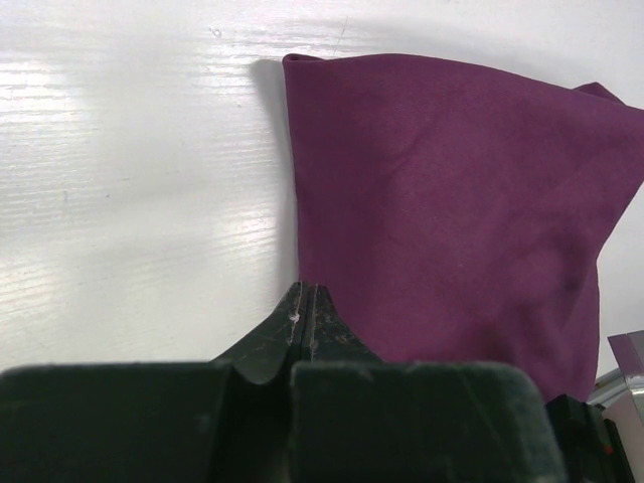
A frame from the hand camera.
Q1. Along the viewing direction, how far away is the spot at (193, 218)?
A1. Approximately 20.6 centimeters.

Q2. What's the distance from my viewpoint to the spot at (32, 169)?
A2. The spot at (32, 169) sits about 16.8 centimeters away.

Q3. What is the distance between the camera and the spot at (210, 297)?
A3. It's about 22.4 centimeters away.

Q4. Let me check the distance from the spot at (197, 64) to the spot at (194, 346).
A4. They're about 15.2 centimeters apart.

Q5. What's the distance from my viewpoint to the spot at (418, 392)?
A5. It's about 3.2 centimeters away.

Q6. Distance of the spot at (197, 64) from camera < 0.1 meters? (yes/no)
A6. no

